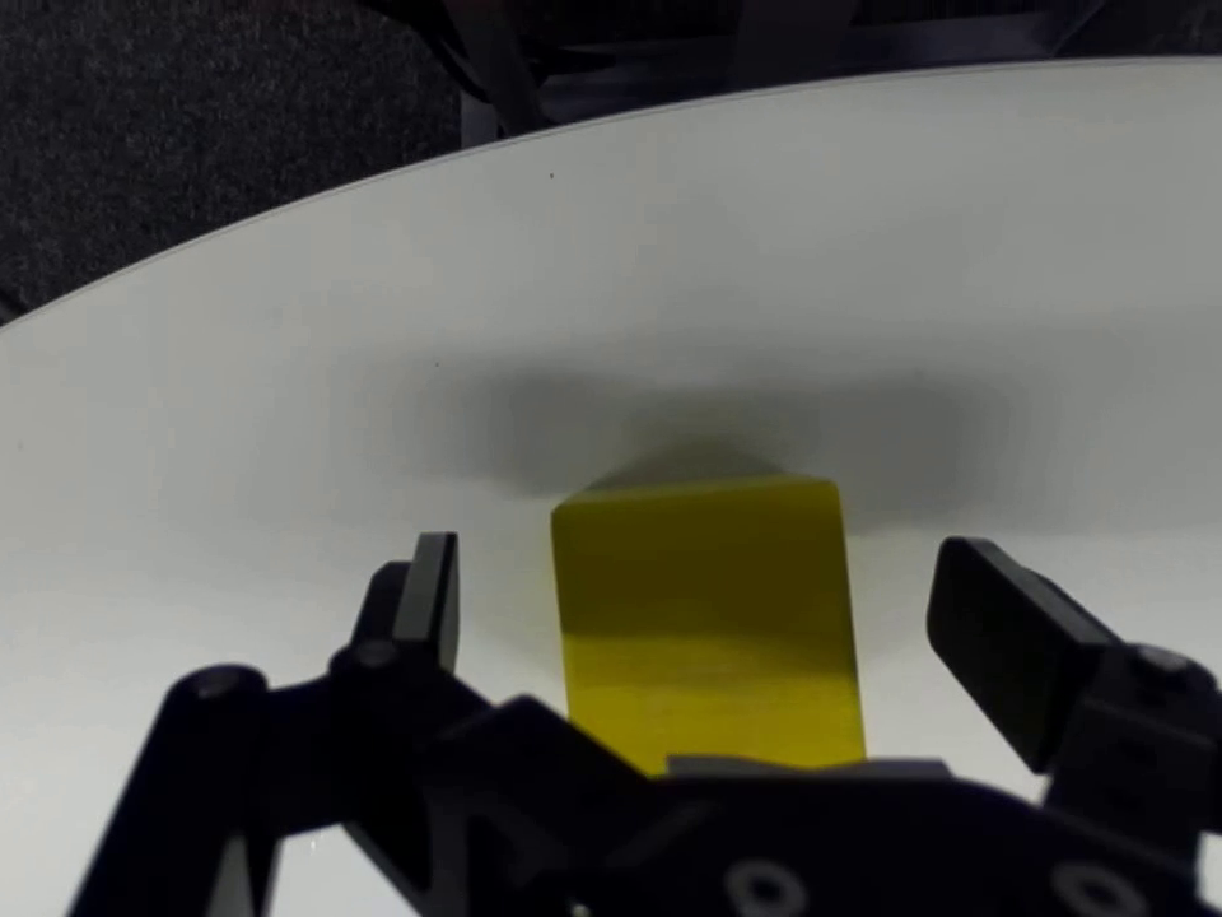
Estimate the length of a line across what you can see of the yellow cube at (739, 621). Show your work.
Actual size ≈ 5.0 cm
Opposite edges: (562, 638), (851, 611)
Size in pixels = √((851 - 562)² + (638 - 611)²) = 290 px
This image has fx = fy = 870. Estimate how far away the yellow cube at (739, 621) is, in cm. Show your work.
Depth = focal length · actual size / size in pixels = 870 · 5.0 / 290 = 15.0 cm
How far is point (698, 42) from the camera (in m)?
0.803
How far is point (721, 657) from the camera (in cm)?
15.2
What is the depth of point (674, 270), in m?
0.201
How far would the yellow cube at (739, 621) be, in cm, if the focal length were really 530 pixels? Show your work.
Depth = focal length · actual size / size in pixels = 530 · 5.0 / 290 = 9.1 cm
